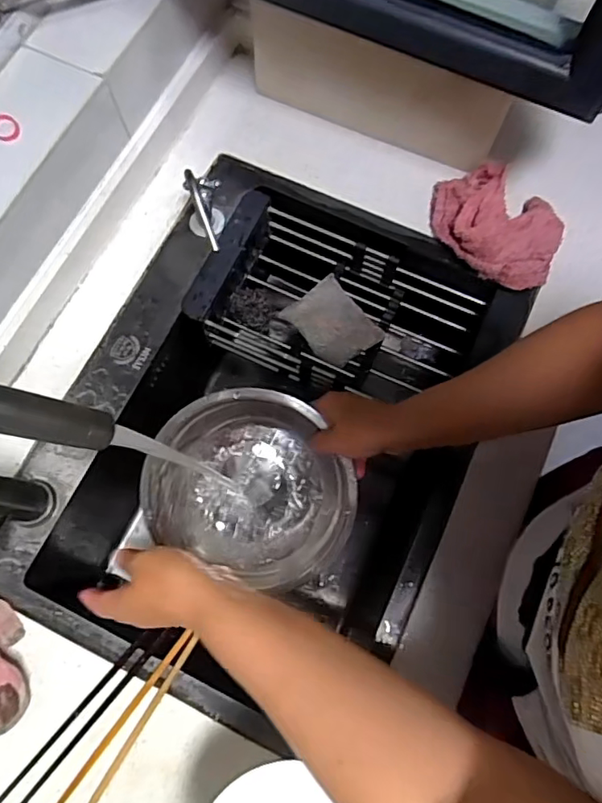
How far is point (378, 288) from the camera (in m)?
0.650
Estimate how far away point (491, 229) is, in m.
0.635
